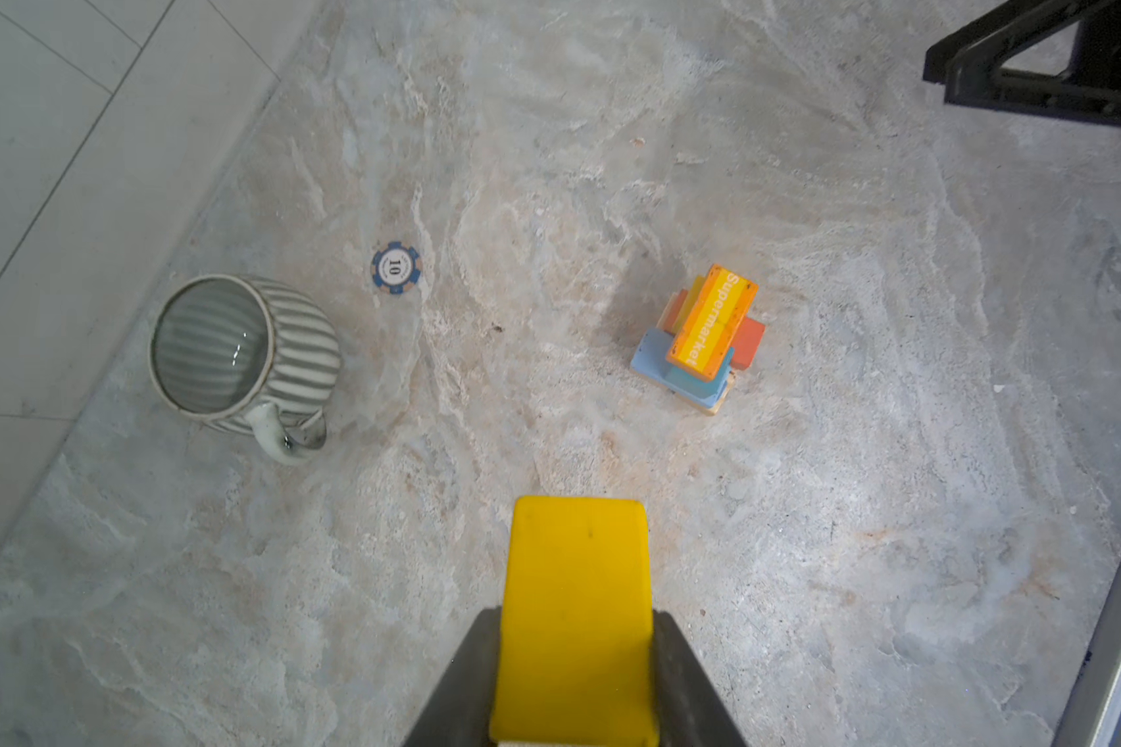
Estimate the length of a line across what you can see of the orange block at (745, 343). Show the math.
Real span: about 3.3 cm
Edge pixels: (735, 368), (755, 320)
Apparent span = sqrt((755 - 735)^2 + (368 - 320)^2) = 52 px
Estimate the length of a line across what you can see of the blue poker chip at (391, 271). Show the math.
Real span: about 4.1 cm
Edge pixels: (375, 284), (417, 252)
Apparent span = sqrt((417 - 375)^2 + (284 - 252)^2) = 53 px
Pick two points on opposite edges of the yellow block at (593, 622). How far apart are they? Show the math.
Real span: about 2.9 cm
Edge pixels: (501, 619), (652, 624)
Apparent span = sqrt((652 - 501)^2 + (624 - 619)^2) = 151 px
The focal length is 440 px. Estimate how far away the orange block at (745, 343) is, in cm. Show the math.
Distance = focal length * real span / apparent span = 440 * 3.3 / 52 = 27.9 cm
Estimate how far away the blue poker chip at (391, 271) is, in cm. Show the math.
Distance = focal length * real span / apparent span = 440 * 4.1 / 53 = 34.0 cm
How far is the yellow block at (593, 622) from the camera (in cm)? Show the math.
Distance = focal length * real span / apparent span = 440 * 2.9 / 151 = 8.5 cm
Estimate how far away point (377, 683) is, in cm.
31.0
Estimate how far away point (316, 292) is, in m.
0.36
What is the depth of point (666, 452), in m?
0.32
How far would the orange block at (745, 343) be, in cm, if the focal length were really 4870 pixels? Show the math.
Distance = focal length * real span / apparent span = 4870 * 3.3 / 52 = 309.1 cm
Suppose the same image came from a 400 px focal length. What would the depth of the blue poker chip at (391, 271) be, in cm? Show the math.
Distance = focal length * real span / apparent span = 400 * 4.1 / 53 = 30.9 cm
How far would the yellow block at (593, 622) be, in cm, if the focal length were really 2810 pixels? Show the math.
Distance = focal length * real span / apparent span = 2810 * 2.9 / 151 = 54.0 cm
